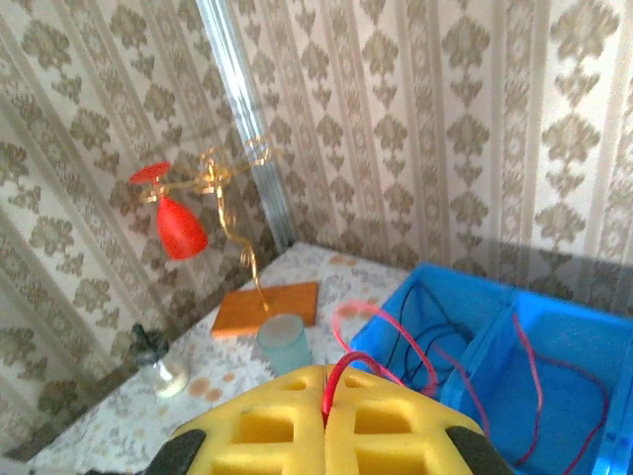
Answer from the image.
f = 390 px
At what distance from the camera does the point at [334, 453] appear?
approximately 5.8 centimetres
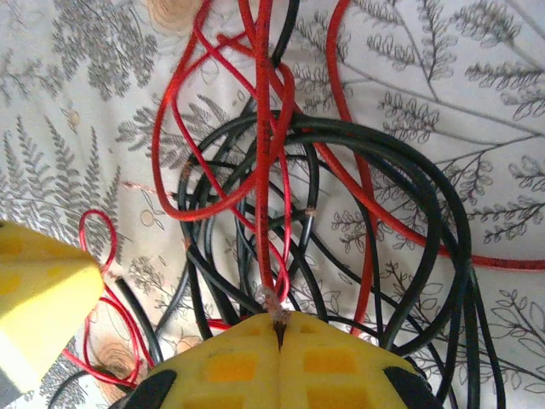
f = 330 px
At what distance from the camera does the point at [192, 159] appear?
approximately 13.8 centimetres
